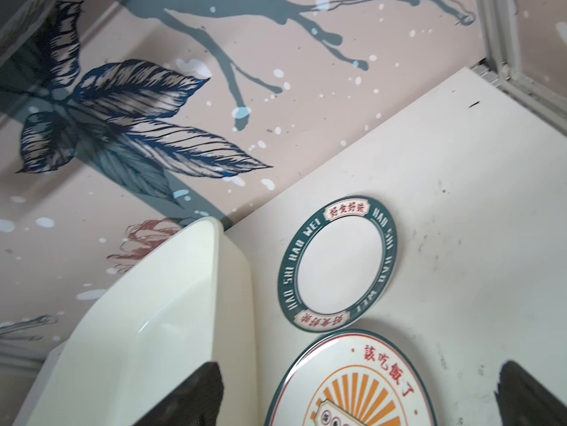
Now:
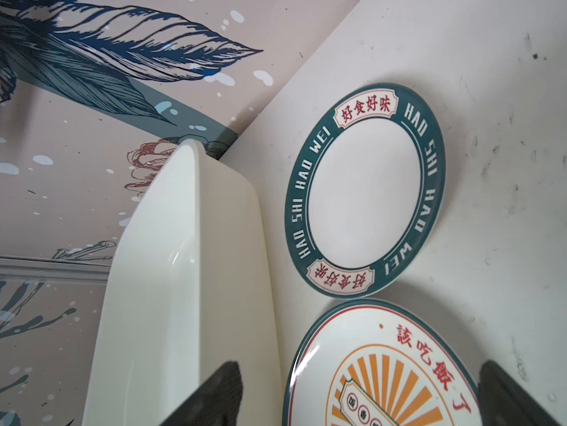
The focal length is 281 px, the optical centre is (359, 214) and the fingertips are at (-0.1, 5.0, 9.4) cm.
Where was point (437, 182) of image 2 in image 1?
[393, 253]
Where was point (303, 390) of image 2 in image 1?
[281, 417]
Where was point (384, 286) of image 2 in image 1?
[356, 319]
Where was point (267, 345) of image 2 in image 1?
[249, 388]
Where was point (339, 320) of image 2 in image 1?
[321, 350]
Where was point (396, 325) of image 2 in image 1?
[364, 346]
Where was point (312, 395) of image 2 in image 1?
[289, 422]
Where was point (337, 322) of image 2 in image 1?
[319, 351]
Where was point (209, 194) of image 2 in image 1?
[222, 256]
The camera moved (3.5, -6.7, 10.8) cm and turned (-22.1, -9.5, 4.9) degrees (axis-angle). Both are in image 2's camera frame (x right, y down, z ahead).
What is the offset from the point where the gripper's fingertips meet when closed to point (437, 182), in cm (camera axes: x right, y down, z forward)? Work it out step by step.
Same point in image 1: (393, 253)
Lens distortion: small, but non-square pixels can throw off triangulation
Depth by eye ≈ 19.7 cm
Right of the camera = (x - centre x) * depth / focal length = (437 - 359) * 19.7 / 281 = 5.5 cm
Down from the camera = (y - centre y) * depth / focal length = (182 - 214) * 19.7 / 281 = -2.2 cm
Offset = (right, down, depth) - fingertips = (5.5, -2.2, 19.7) - (-0.1, 5.0, 9.4) = (5.6, -7.2, 10.3) cm
Between the fingers? no
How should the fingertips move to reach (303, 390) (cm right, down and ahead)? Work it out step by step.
Same point in image 1: (281, 417)
Lens distortion: small
With the camera's turn undone = (281, 417) rotated by (22.1, 9.5, -4.9) degrees = (349, 283)
Disparity in y = 283 - 390 = -107 px
Pixels from centre = 283 - 214 = 69 px
Depth = (focal length * move down - pixels from centre * move ahead) / disparity = (281 * (-6.7) - 69 * 10.8) / (-107) = (-1882.7 - 745.2) / (-107) = -2627.9 / (-107) = 24.6 cm
Right of the camera ≈ -4.9 cm
Down from the camera ≈ 14.5 cm
Offset = (right, down, depth) - fingertips = (-4.9, 14.5, 24.6) - (-0.1, 5.0, 9.4) = (-4.8, 9.5, 15.2) cm
Between the fingers? no
